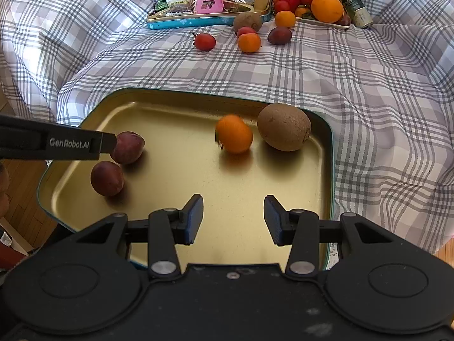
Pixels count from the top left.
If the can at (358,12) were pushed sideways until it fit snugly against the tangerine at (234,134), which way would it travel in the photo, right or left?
left
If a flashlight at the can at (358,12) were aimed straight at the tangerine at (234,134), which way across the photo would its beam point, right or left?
left
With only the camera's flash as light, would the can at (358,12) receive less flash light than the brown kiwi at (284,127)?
yes
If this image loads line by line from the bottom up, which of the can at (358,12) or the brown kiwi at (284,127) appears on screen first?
the brown kiwi
